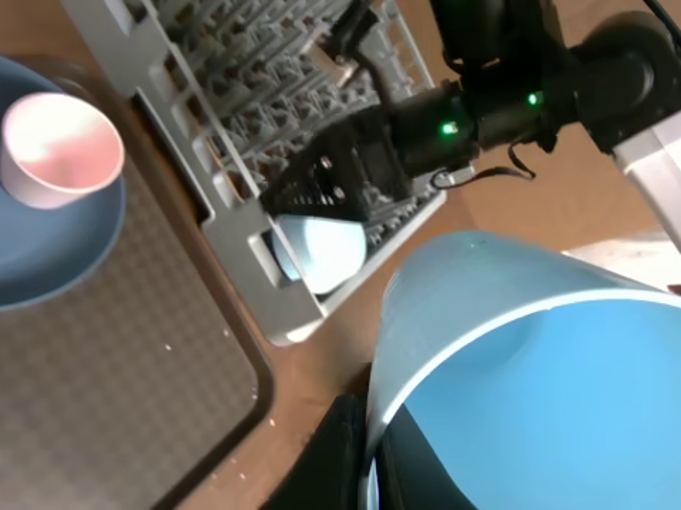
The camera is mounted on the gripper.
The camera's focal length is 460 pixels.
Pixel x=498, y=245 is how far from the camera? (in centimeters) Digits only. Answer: 11.9
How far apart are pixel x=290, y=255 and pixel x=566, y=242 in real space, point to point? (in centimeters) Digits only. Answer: 66.8
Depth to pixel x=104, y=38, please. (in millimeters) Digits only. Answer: 459
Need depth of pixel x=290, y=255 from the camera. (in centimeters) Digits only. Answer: 46.5
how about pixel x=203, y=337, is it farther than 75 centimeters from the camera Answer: nope
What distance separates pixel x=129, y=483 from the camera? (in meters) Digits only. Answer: 0.401
